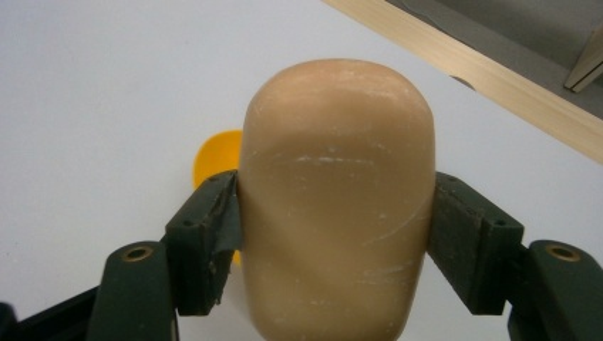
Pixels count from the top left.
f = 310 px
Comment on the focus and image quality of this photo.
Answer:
The image is somewhat soft and grainy, though the main shapes are clear.
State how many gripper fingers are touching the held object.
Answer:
Two fingers
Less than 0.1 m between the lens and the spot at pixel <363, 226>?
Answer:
yes
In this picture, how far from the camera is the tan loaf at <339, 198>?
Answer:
0.08 m
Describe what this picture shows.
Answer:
A smooth tan, rounded object is held between two dark gripper fingers above a white surface, with something yellow-orange partly hidden behind it.
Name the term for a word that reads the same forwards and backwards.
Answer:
A palindrome
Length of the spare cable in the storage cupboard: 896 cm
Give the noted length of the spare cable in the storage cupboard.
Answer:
The spare cable is 896 cm long.
